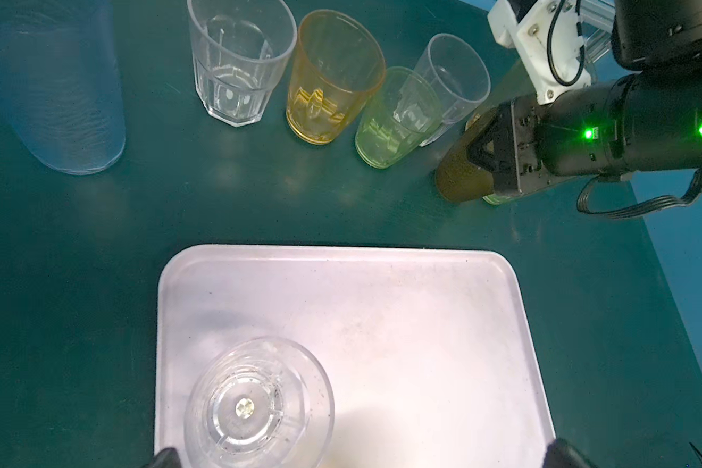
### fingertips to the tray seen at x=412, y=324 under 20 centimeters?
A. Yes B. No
B

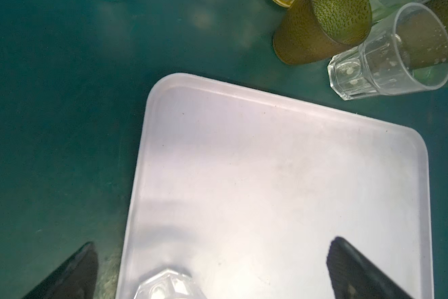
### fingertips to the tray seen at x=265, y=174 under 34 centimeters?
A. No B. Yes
B

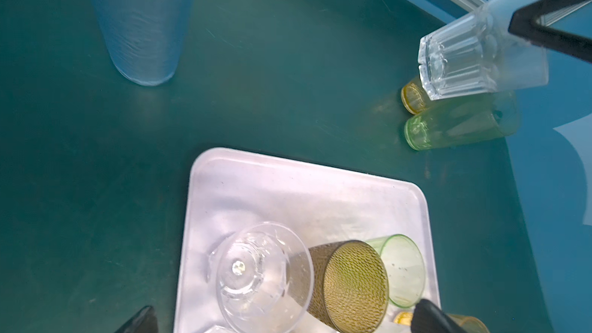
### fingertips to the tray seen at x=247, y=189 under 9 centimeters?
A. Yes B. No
B

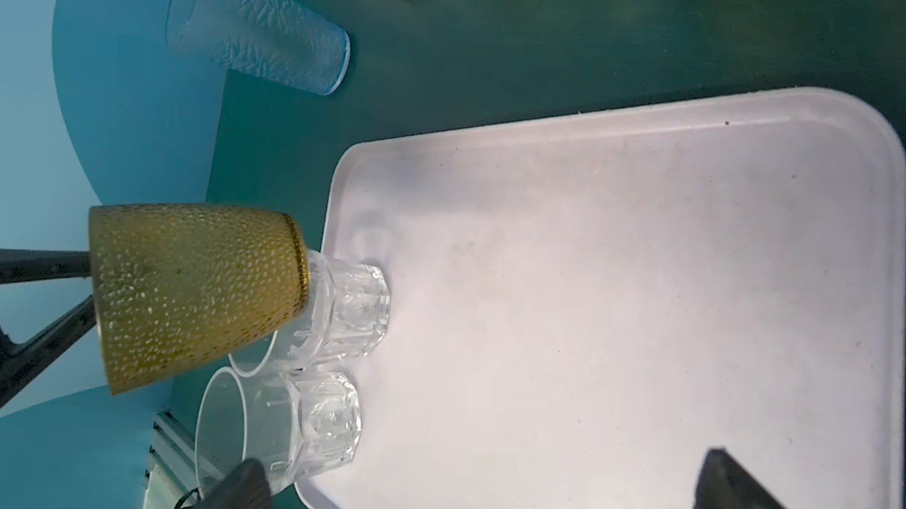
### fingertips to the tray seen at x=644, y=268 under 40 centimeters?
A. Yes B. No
A

